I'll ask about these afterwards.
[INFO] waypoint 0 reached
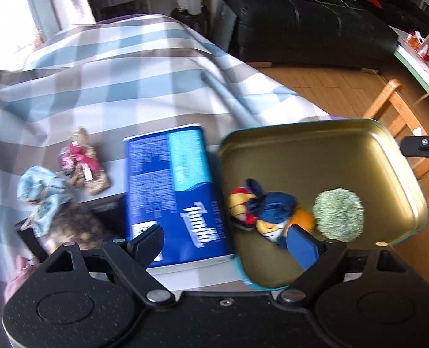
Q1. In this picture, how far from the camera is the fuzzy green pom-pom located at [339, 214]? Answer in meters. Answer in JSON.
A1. {"value_m": 0.22}

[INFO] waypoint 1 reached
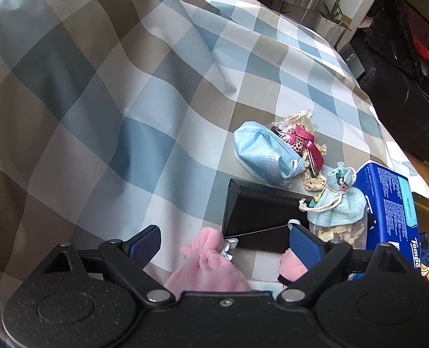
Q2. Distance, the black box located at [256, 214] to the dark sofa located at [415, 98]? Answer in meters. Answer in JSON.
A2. {"value_m": 1.15}

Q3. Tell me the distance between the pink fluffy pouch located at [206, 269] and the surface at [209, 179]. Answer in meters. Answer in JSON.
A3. {"value_m": 0.11}

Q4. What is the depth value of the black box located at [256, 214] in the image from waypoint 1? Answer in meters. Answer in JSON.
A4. {"value_m": 0.20}

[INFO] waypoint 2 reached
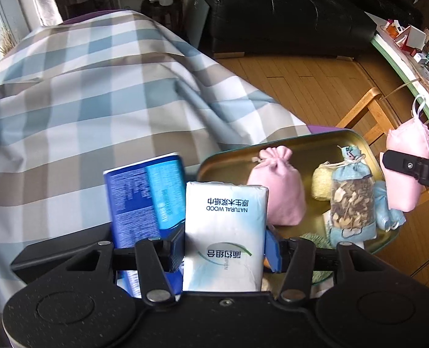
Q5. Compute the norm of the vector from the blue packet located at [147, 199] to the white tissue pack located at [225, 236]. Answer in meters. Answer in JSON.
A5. {"value_m": 0.13}

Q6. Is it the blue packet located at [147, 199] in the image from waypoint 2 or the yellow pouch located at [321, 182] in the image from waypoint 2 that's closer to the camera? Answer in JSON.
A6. {"value": "blue packet"}

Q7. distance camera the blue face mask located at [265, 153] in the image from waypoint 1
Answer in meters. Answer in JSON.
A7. {"value_m": 0.20}

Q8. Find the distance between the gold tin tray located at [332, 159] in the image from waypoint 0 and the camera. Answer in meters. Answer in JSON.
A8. {"value_m": 0.31}

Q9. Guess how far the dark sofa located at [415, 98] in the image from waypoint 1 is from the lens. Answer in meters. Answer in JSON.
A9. {"value_m": 0.74}

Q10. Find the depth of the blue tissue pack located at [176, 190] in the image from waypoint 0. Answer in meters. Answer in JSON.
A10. {"value_m": 0.22}

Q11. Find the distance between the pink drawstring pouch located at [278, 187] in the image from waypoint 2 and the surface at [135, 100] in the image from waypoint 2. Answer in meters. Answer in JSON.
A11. {"value_m": 0.28}

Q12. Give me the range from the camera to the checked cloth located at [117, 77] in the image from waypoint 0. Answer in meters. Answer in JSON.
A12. {"value_m": 0.39}

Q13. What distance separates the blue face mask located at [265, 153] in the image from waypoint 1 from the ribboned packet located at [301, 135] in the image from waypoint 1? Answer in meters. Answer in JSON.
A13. {"value_m": 0.10}

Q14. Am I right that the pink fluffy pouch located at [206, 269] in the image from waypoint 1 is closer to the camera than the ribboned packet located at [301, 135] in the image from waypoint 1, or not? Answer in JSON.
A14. {"value": true}

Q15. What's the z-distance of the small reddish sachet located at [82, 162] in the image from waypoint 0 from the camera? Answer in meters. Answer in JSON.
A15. {"value_m": 0.28}

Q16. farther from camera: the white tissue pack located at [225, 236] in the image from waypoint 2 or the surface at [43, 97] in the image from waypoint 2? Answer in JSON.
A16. {"value": "surface at [43, 97] in the image from waypoint 2"}

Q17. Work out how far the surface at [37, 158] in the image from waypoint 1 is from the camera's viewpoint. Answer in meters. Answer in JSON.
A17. {"value_m": 0.13}

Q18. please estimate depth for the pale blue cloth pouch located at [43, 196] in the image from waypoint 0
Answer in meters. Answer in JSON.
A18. {"value_m": 0.18}

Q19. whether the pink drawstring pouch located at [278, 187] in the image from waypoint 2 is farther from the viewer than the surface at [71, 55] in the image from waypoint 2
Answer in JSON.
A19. {"value": false}

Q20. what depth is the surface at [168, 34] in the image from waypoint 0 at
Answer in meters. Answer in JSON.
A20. {"value_m": 0.49}

